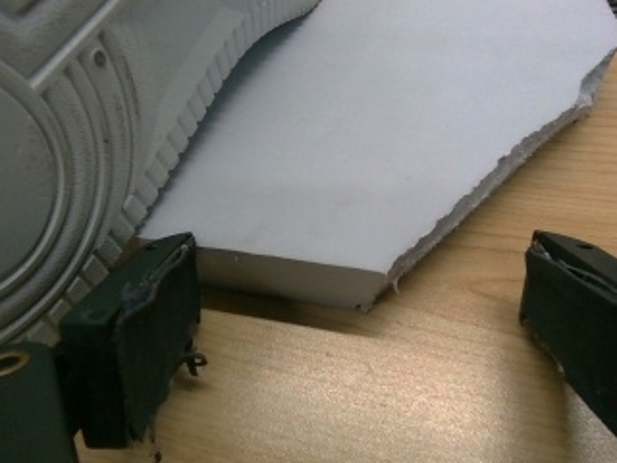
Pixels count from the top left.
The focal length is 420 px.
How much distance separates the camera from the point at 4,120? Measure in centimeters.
6.2

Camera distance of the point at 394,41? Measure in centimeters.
14.9

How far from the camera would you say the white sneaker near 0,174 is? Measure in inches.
2.5

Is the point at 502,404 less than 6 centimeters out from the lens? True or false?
False.

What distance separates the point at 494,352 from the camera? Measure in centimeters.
9.7

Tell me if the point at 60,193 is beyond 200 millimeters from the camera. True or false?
False.

